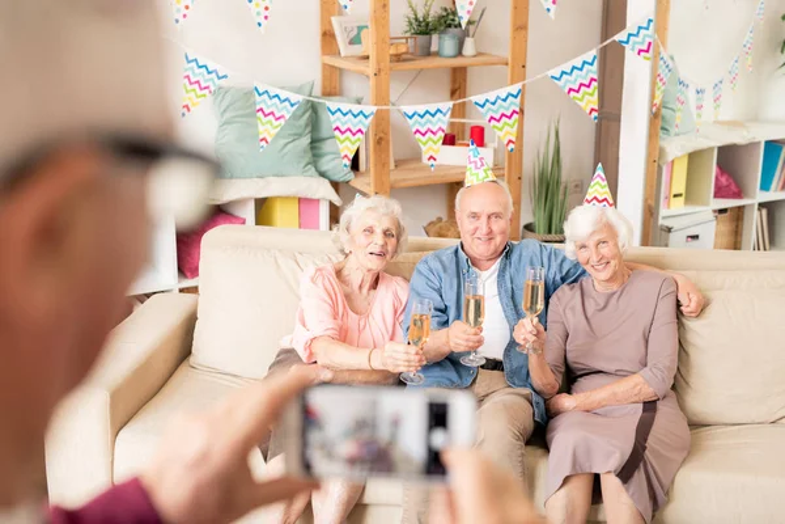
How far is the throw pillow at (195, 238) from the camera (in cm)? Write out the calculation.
Edge pixels: (231, 213), (179, 272)
True size ~ 31.6 cm
Apparent size = sqrt((231 - 179)**2 + (272 - 213)**2) = 79 px
Focal length ~ 910 px
Distance = focal length * true size / apparent size = 910 * 31.6 / 79 = 364.0 cm
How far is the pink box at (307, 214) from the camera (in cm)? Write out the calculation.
Edge pixels: (308, 198), (308, 229)
True size ~ 13.0 cm
Apparent size = 229 - 198 = 31 px
Distance = focal length * true size / apparent size = 910 * 13.0 / 31 = 381.6 cm
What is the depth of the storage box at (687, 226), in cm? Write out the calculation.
Edge pixels: (660, 229), (715, 229)
True size ~ 25.6 cm
Apparent size = 715 - 660 = 55 px
Distance = focal length * true size / apparent size = 910 * 25.6 / 55 = 423.6 cm
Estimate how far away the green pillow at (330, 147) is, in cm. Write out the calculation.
Edge pixels: (339, 96), (331, 181)
True size ~ 37.0 cm
Apparent size = sqrt((339 - 331)**2 + (181 - 96)**2) = 85 px
Distance = focal length * true size / apparent size = 910 * 37.0 / 85 = 396.1 cm
